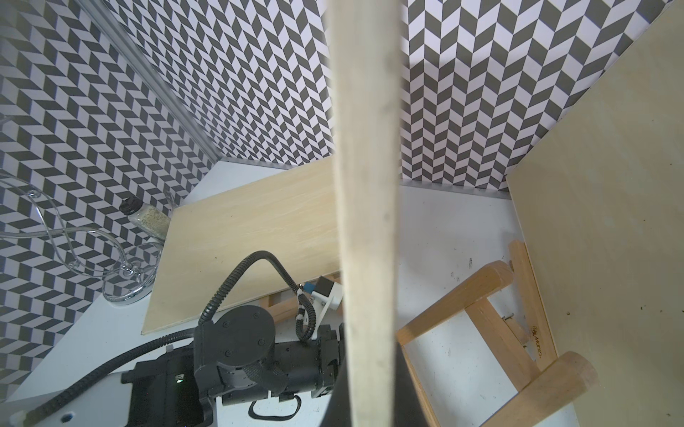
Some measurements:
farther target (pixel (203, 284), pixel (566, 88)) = pixel (203, 284)
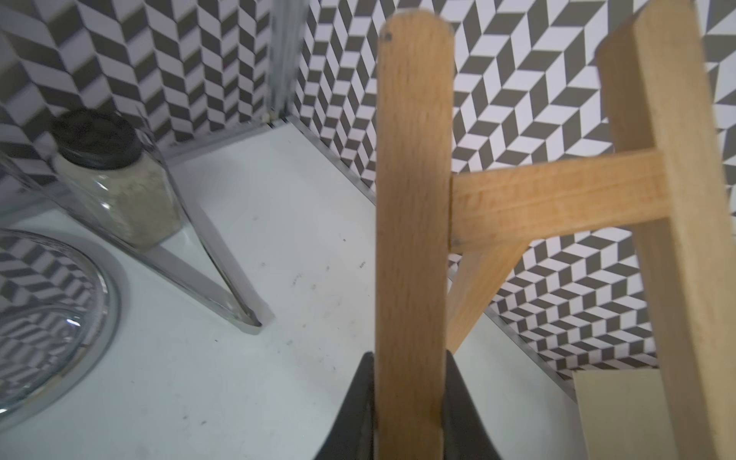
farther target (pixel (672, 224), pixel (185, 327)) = pixel (185, 327)
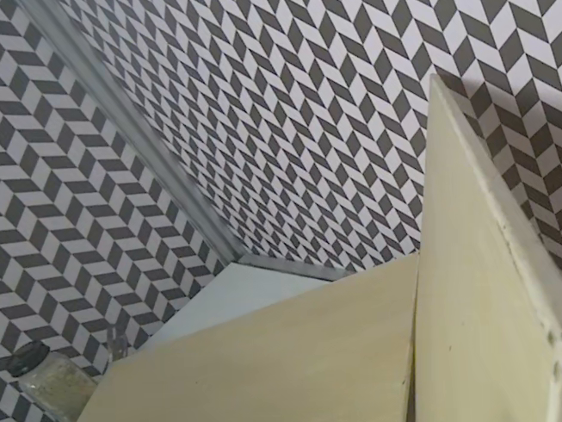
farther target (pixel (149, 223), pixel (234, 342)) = pixel (149, 223)
